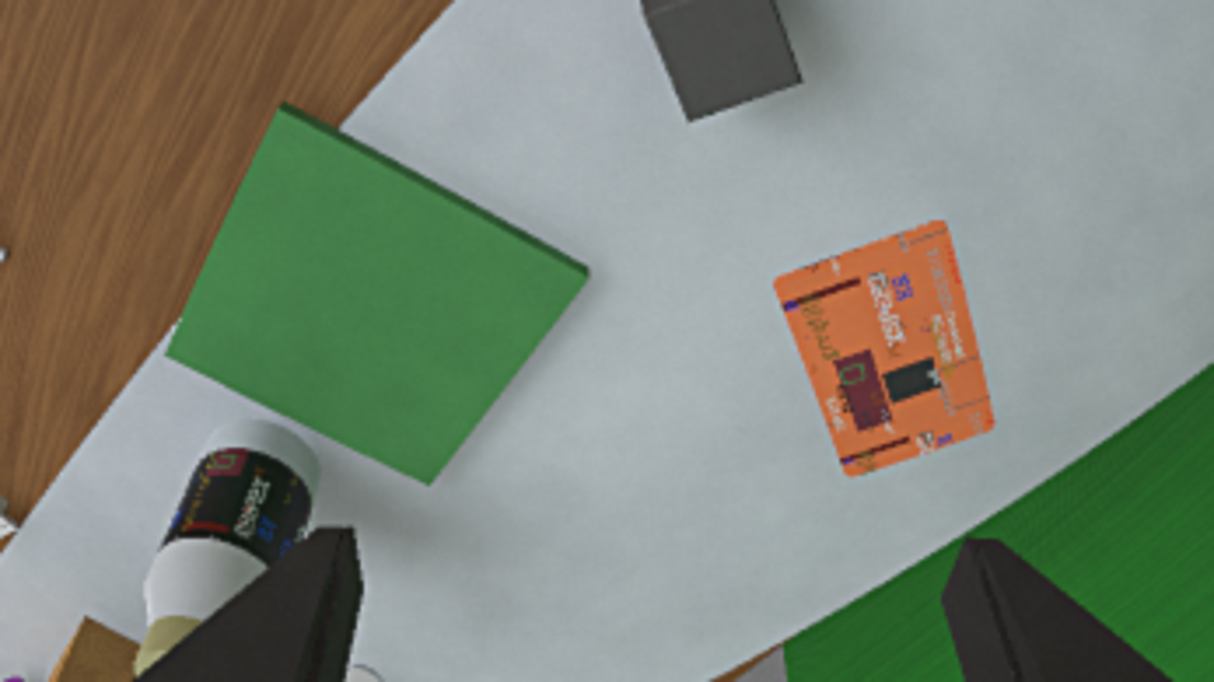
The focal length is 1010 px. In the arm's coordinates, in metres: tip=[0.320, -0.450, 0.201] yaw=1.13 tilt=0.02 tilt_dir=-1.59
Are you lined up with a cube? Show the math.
Cube: pixel (718, 33)
Spot straight below the gripper: (636, 110)
Error right in the image ≈ 0.016 m
Error up in the image ≈ 0.031 m
Image right, in the arm's axes = (cos(yaw), sin(yaw)) = (cos(1.13), sin(1.13)) = (0.427, 0.904)
Image up, in the arm's axes = (-sin(yaw), cos(yaw)) = (-0.904, 0.427)
Move = error right × image right + error up × image up = 0.016 × (0.427, 0.904) + 0.031 × (-0.904, 0.427) = (-0.021, 0.028) m
Goal = tip + move = (0.320, -0.450) + (-0.021, 0.028) = (0.299, -0.422) m
Length of the move = √((-0.021)² + 0.028²) = 0.035 m
Lined up (within 0.02 m)? 0.035 ≥ 0.02, so no
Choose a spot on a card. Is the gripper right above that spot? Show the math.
Card: pixel (890, 347)
Spot straight below the gripper: (636, 110)
Error right in the image ≈ 0.083 m
Error up in the image ≈ -0.073 m
Image right, in the arm's axes = (cos(yaw), sin(yaw)) = (cos(1.13), sin(1.13)) = (0.427, 0.904)
Image up, in the arm's axes = (-sin(yaw), cos(yaw)) = (-0.904, 0.427)
Move = error right × image right + error up × image up = 0.083 × (0.427, 0.904) + (-0.073) × (-0.904, 0.427) = (0.101, 0.044) m
Goal = tip + move = (0.320, -0.450) + (0.101, 0.044) = (0.421, -0.406) m
Length of the move = √(0.101² + 0.044²) = 0.110 m
Lined up (within 0.02 m)? 0.110 ≥ 0.02, so no
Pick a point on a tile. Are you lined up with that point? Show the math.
Tile: pixel (369, 299)
Spot straight below the gripper: (636, 110)
Error right in the image ≈ -0.074 m
Error up in the image ≈ -0.059 m
Image right, in the arm's axes = (cos(yaw), sin(yaw)) = (cos(1.13), sin(1.13)) = (0.427, 0.904)
Image up, in the arm's axes = (-sin(yaw), cos(yaw)) = (-0.904, 0.427)
Move = error right × image right + error up × image up = -0.074 × (0.427, 0.904) + (-0.059) × (-0.904, 0.427) = (0.022, -0.092) m
Goal = tip + move = (0.320, -0.450) + (0.022, -0.092) = (0.342, -0.542) m
Length of the move = √(0.022² + (-0.092)²) = 0.095 m
Lined up (within 0.02 m)? 0.095 ≥ 0.02, so no
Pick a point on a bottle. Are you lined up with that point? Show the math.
Bottle: pixel (229, 526)
Spot straight below the gripper: (636, 110)
Error right in the image ≈ -0.114 m
Error up in the image ≈ -0.114 m
Image right, in the arm's axes = (cos(yaw), sin(yaw)) = (cos(1.13), sin(1.13)) = (0.427, 0.904)
Image up, in the arm's axes = (-sin(yaw), cos(yaw)) = (-0.904, 0.427)
Move = error right × image right + error up × image up = -0.114 × (0.427, 0.904) + (-0.114) × (-0.904, 0.427) = (0.054, -0.152) m
Goal = tip + move = (0.320, -0.450) + (0.054, -0.152) = (0.374, -0.602) m
Length of the move = √(0.054² + (-0.152)²) = 0.161 m
Lined up (within 0.02 m)? 0.161 ≥ 0.02, so no
